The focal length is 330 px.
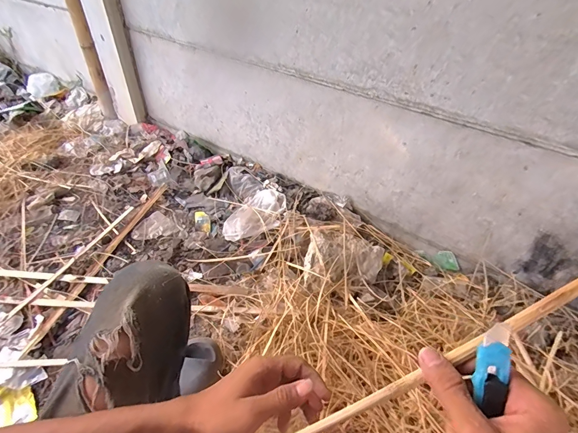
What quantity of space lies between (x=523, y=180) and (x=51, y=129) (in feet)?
5.768

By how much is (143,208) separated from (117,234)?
5.49 inches

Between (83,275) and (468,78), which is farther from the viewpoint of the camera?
(83,275)

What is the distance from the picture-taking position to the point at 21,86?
1656mm

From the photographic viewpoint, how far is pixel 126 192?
121.0 centimetres

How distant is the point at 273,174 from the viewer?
126.7 cm

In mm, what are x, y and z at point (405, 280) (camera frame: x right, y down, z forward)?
(335, 188, 1007)

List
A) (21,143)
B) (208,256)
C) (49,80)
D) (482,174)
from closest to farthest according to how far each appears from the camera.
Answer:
1. (482,174)
2. (208,256)
3. (21,143)
4. (49,80)

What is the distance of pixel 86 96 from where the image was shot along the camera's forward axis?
1.636m

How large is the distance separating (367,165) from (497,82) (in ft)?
1.242

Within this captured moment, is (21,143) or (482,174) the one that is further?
(21,143)

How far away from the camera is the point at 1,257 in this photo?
0.956 m

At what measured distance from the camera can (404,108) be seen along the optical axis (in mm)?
876

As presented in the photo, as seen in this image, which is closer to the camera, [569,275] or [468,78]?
[468,78]

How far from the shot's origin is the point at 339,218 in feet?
3.721

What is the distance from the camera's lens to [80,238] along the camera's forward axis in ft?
3.415

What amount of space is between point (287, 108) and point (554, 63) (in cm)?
64.8

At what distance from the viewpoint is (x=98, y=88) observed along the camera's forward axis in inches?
59.83

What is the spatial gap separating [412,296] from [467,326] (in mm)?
143

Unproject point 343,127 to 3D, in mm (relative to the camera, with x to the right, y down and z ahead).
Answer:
(158, -267, 1009)

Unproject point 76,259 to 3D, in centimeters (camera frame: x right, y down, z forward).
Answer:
(-67.0, 13.6, 96.7)

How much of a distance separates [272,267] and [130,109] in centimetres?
109.0

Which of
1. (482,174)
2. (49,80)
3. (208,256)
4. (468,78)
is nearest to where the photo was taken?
(468,78)
